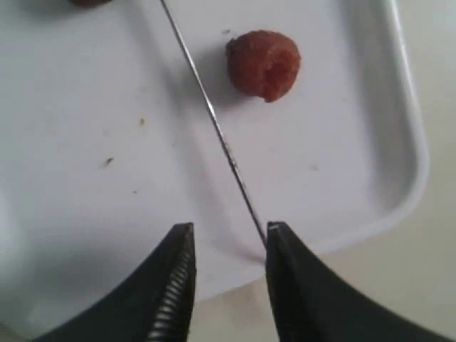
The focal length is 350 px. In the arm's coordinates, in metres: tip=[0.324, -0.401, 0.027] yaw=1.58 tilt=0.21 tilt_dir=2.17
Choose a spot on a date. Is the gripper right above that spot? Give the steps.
Date: pixel (263, 62)
Where the gripper would land: (216, 209)
Offset right in the image ≈ 0.014 m
Offset up in the image ≈ 0.062 m
Image right, in the arm's axes = (cos(yaw), sin(yaw)) = (cos(1.58), sin(1.58)) = (-0.009, 1.000)
Image up, in the arm's axes = (-sin(yaw), cos(yaw)) = (-1.000, -0.009)
Move = offset right × image right + offset up × image up = 0.014 × (-0.009, 1.000) + 0.062 × (-1.000, -0.009) = (-0.062, 0.013) m
New position = tip + move = (0.324, -0.401) + (-0.062, 0.013) = (0.262, -0.388) m
Length of the move = √((-0.062)² + 0.013²) = 0.063 m
Lined up (within 0.02 m)? 0.063 ≥ 0.02, so no
